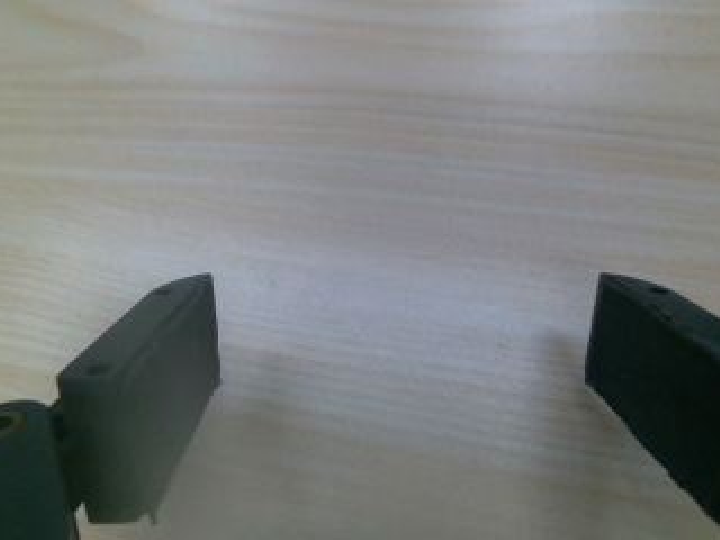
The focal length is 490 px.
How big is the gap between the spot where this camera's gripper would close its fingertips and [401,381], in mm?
21

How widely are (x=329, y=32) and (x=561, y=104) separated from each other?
0.076 m

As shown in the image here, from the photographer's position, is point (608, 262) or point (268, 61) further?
point (268, 61)

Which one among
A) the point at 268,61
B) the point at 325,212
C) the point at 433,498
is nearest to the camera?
the point at 433,498

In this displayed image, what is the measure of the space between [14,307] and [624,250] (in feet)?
0.527

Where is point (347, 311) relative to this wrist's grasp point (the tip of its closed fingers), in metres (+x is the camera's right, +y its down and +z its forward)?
(-0.012, 0.004, 0.011)

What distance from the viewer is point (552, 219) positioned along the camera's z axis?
12.9 centimetres

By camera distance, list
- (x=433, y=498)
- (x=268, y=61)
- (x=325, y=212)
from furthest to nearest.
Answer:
1. (x=268, y=61)
2. (x=325, y=212)
3. (x=433, y=498)

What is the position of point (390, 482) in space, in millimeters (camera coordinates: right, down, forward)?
(7, 48, 110)

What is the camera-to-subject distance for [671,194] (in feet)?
0.421

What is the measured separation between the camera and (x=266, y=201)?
0.447 ft

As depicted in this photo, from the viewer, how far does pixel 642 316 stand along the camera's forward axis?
0.078 meters

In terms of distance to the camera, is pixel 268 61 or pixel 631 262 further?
pixel 268 61

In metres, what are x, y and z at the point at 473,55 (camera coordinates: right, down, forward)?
(0.035, -0.066, 0.149)

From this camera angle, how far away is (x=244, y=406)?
0.388 ft

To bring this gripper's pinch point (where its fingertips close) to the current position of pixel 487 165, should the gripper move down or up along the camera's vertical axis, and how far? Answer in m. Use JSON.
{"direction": "up", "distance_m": 0.035}

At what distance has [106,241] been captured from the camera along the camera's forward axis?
0.135m

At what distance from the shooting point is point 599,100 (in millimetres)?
140

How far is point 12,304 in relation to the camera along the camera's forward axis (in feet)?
0.427

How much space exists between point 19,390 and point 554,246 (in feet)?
0.460

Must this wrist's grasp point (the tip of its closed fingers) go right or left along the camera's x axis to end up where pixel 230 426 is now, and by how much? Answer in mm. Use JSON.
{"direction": "left", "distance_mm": 40}

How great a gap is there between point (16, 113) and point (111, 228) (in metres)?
0.058

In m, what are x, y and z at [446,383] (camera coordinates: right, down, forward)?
(0.021, 0.027, 0.116)

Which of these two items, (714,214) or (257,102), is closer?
(714,214)

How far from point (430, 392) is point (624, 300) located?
0.163ft

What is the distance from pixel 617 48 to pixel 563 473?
12.3 centimetres

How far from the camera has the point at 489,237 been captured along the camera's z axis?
12.8cm
